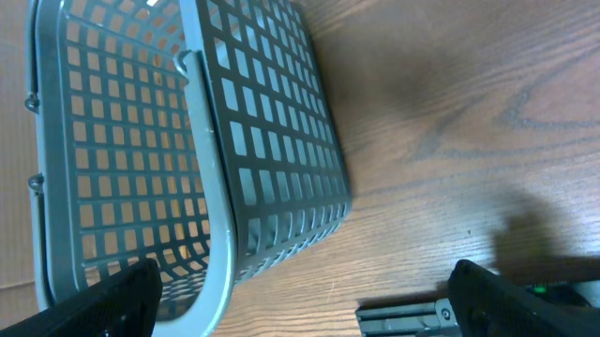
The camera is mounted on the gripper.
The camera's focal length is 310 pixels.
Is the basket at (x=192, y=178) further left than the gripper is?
yes

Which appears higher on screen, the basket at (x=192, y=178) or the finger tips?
the basket at (x=192, y=178)

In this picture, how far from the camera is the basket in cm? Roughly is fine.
42

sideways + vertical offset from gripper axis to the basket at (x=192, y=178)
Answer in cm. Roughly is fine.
left 15, down 13

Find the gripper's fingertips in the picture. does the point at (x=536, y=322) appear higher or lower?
lower

